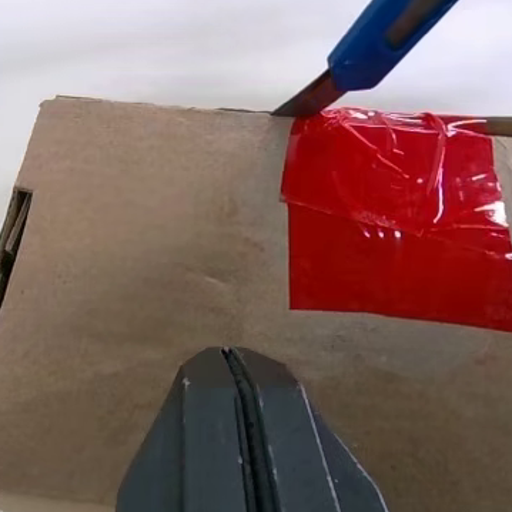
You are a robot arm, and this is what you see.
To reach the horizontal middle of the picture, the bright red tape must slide left.
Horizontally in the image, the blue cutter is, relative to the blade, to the right.
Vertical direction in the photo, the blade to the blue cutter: up.
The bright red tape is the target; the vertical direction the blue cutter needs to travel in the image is down.
